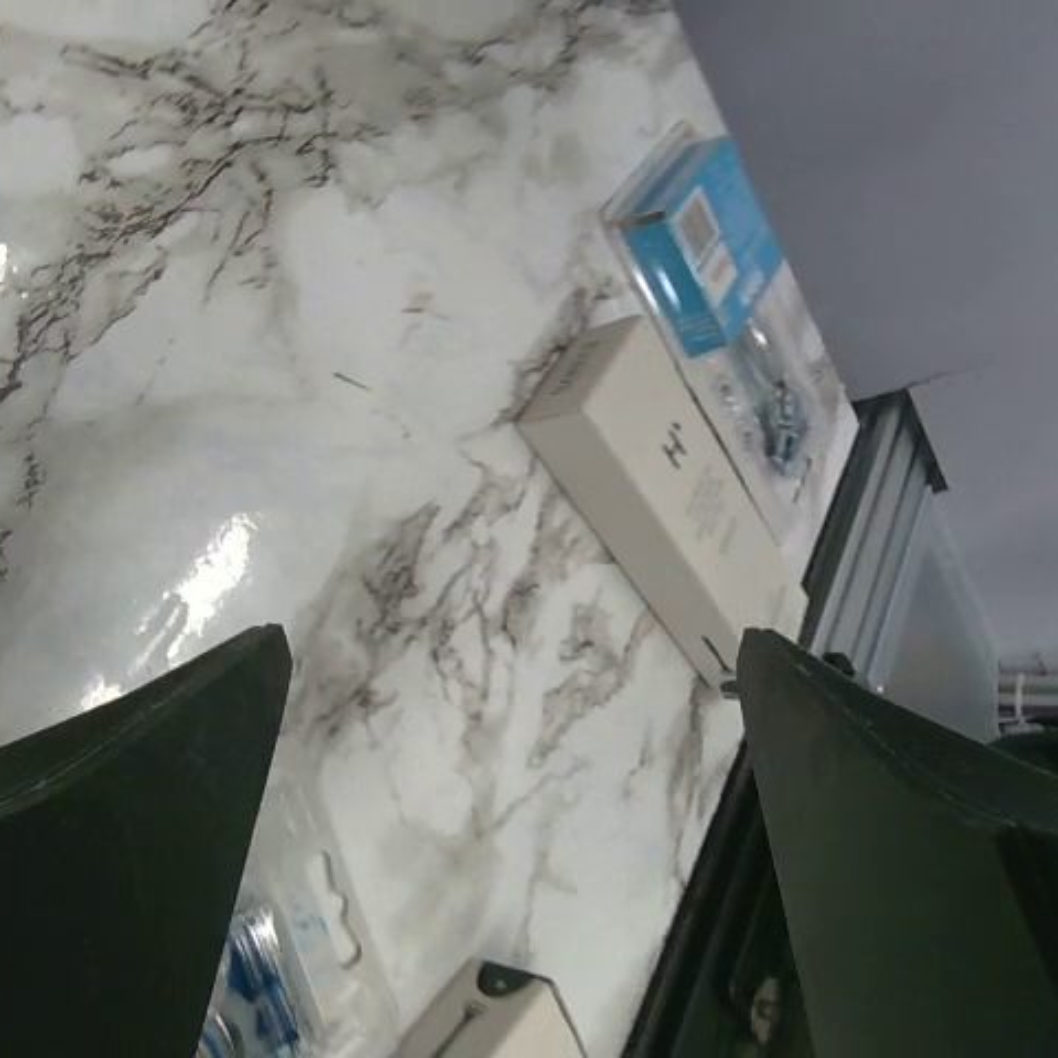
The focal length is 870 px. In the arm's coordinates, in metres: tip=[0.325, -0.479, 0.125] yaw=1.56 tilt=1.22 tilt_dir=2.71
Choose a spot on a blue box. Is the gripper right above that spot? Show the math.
Blue box: pixel (697, 232)
Going straight down, the gripper lands at: (204, 657)
Gap right in the picture ≈ 0.200 m
Gap up in the picture ≈ 0.188 m
Picture right, in the arm's axes = (cos(yaw), sin(yaw)) = (cos(1.56), sin(1.56)) = (0.011, 1.000)
Picture up, in the arm's axes = (-sin(yaw), cos(yaw)) = (-1.000, 0.011)
Move = gap right * picture right + gap up * picture up = 0.200 * (0.011, 1.000) + 0.188 * (-1.000, 0.011) = (-0.186, 0.202) m
New position = tip + move = (0.325, -0.479) + (-0.186, 0.202) = (0.139, -0.277) m
Length of the move = sqrt((-0.186)^2 + 0.202^2) = 0.275 m
Lined up (within 0.02 m)? 0.275 >= 0.02, so no
